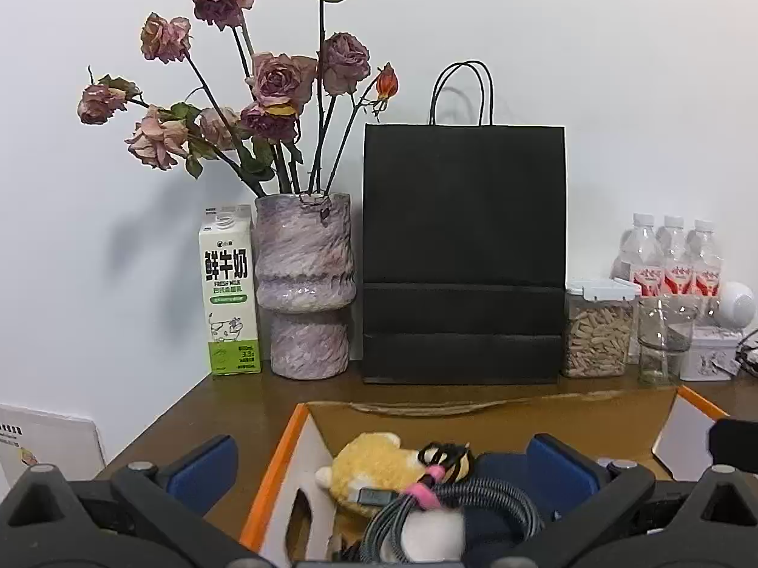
If the image were mirrored left-to-right, which side would the seed jar be on relative to the yellow plush toy, right or left?
left
If I put my fingers on the right side of the yellow plush toy, from the camera's view, are they between the yellow plush toy and the seed jar?
yes
Hit the open cardboard box at <493, 408> sideways toward the farthest side edge of the frame. Which way is that, right or left?
left
